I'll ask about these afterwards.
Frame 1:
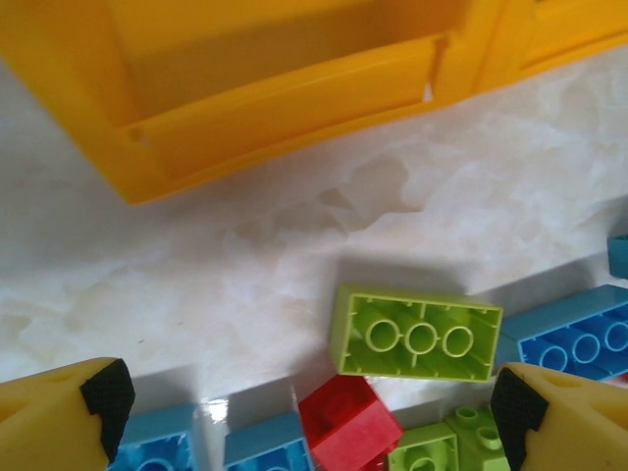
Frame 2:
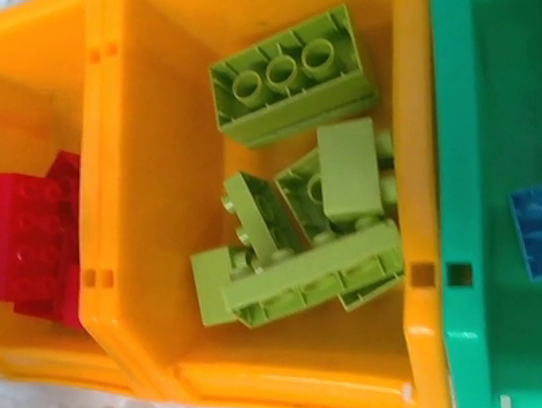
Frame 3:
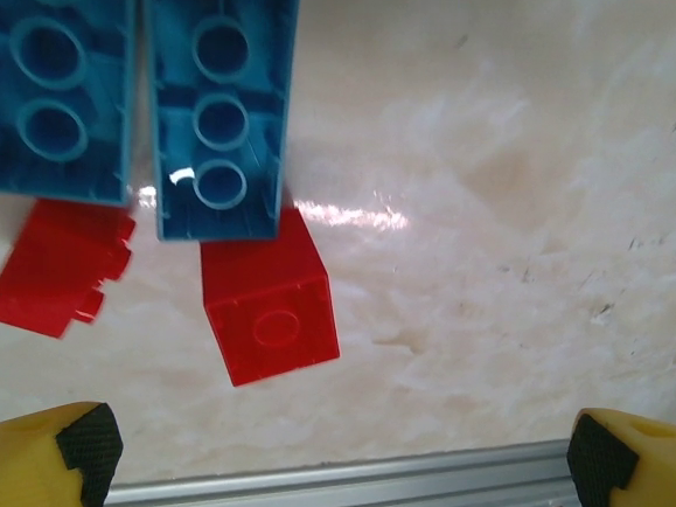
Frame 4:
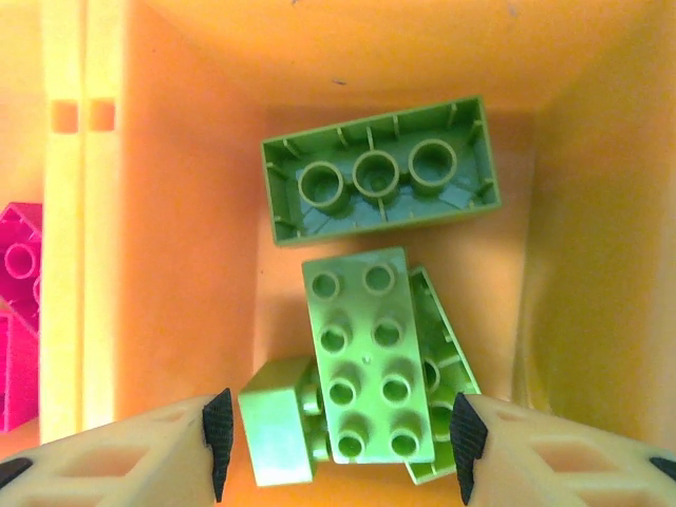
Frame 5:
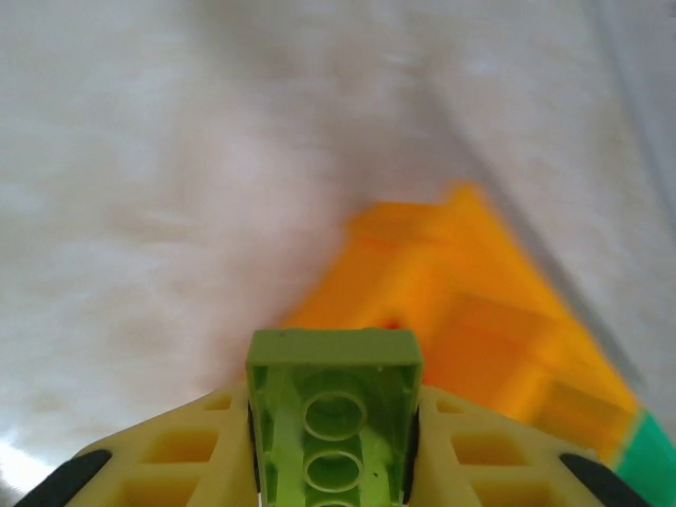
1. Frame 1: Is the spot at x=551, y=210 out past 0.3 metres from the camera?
no
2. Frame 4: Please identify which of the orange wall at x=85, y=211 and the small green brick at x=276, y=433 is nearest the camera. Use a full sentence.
Of the orange wall at x=85, y=211 and the small green brick at x=276, y=433, nearest the camera position is the orange wall.
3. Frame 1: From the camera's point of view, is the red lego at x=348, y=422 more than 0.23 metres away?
no
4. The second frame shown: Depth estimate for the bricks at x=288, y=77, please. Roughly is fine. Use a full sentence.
Relative to the camera, the bricks at x=288, y=77 sit at a depth of 0.23 metres.
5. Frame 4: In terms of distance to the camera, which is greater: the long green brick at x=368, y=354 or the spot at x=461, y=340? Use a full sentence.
Between the spot at x=461, y=340 and the long green brick at x=368, y=354, the one that lies farther from the camera is the spot at x=461, y=340.
